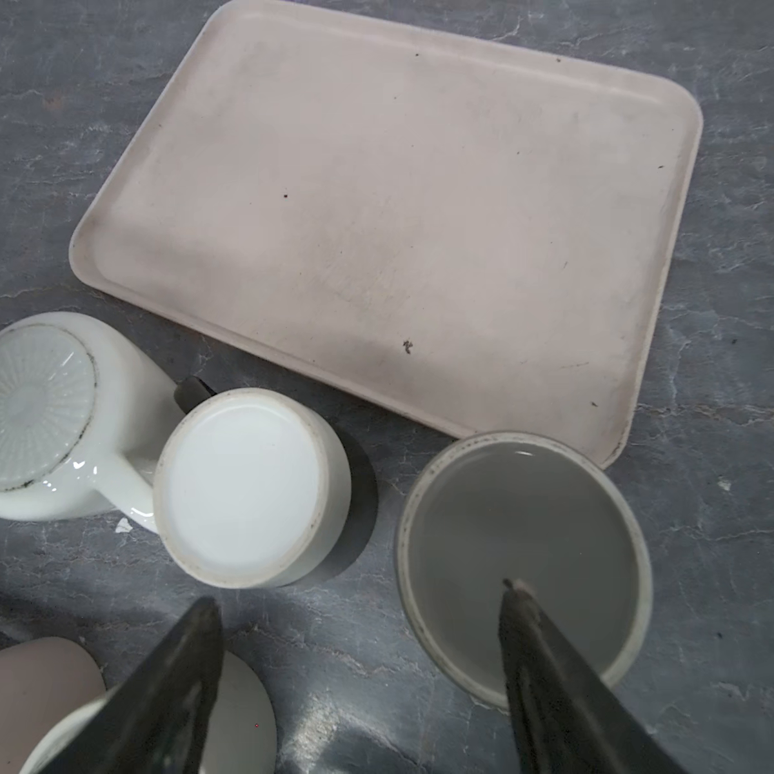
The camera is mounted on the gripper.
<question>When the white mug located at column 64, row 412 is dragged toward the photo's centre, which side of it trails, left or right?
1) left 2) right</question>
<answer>1) left</answer>
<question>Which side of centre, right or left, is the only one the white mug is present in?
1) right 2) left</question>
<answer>2) left</answer>
